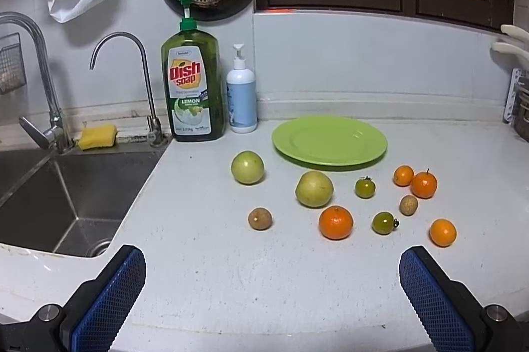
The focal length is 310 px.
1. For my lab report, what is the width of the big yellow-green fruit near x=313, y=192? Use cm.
5
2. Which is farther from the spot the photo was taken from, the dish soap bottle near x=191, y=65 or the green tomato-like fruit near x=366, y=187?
dish soap bottle
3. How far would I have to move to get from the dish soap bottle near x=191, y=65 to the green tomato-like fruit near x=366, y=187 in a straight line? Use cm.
38
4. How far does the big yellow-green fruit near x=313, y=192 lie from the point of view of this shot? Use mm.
400
